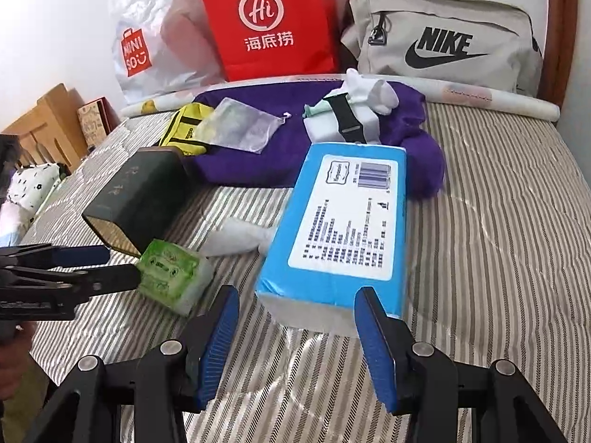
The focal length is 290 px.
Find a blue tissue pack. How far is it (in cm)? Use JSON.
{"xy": [339, 239], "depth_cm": 18.4}
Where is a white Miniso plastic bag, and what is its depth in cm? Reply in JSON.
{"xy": [162, 50], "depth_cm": 44.8}
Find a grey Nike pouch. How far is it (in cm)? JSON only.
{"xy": [410, 33], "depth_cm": 36.7}
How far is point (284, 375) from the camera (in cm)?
18.7
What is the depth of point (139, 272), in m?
0.19
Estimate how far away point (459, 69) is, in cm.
36.4
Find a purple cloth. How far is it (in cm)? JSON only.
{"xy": [276, 167], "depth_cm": 29.7}
